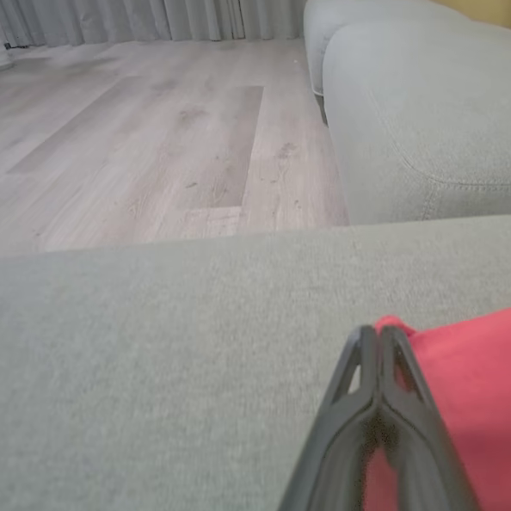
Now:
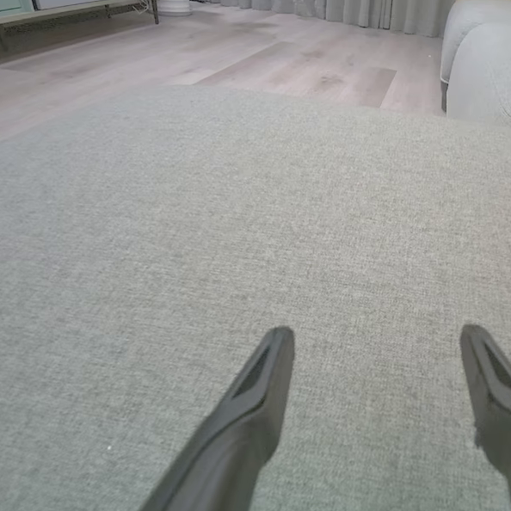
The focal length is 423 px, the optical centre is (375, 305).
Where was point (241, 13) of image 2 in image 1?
[73, 52]
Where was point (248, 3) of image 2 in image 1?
[79, 38]
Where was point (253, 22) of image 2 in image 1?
[89, 60]
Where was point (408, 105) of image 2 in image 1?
[285, 126]
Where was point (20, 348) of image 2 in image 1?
out of view
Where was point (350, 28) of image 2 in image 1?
[202, 45]
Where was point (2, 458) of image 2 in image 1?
out of view
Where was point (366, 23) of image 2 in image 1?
[219, 36]
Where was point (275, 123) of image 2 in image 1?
[28, 416]
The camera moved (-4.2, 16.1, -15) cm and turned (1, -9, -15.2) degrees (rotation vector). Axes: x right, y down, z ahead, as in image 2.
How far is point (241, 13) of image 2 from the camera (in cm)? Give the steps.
Match in image 1: (73, 52)
Lens distortion: too large to triangulate
Depth ≈ 298.6 cm
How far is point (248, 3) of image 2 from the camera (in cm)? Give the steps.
Match in image 1: (79, 38)
Lens distortion: too large to triangulate
Depth ≈ 317.1 cm
